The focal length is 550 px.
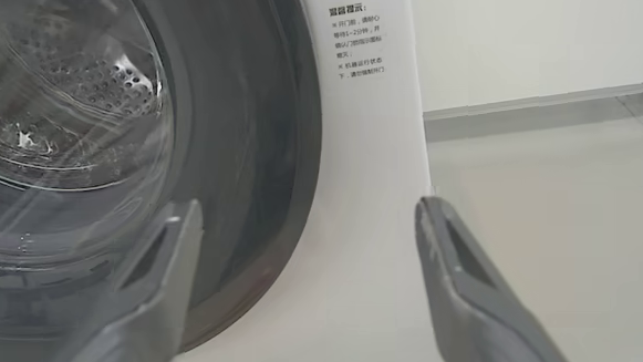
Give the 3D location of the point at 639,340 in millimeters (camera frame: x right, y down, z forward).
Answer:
(395, 198, 657)

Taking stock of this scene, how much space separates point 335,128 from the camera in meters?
0.393

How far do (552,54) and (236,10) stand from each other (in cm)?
86.6

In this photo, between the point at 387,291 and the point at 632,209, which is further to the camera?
the point at 632,209

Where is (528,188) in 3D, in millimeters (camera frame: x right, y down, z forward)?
(376, 13, 981)

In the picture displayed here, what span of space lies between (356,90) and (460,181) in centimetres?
72.5

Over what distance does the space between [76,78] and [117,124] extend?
0.044m

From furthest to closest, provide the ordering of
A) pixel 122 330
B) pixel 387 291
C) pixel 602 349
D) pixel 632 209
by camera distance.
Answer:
1. pixel 632 209
2. pixel 602 349
3. pixel 387 291
4. pixel 122 330

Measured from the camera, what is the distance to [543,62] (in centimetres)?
102.9

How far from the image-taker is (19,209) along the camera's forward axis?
45.9cm

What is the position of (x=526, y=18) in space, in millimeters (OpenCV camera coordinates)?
(371, -296, 986)

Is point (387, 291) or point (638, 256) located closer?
point (387, 291)

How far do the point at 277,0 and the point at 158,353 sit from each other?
0.827ft

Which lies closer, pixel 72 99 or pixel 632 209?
pixel 72 99

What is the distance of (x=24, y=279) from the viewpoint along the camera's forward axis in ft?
1.489

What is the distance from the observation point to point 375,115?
0.387m

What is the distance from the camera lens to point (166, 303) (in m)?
0.090

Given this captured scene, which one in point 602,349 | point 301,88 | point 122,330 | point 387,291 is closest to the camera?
point 122,330

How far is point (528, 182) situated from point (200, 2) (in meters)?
0.827

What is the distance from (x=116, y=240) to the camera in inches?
17.06

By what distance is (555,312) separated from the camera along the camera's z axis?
2.373ft

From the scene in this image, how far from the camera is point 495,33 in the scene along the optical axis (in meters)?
1.008

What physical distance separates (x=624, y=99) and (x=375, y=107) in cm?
99.9
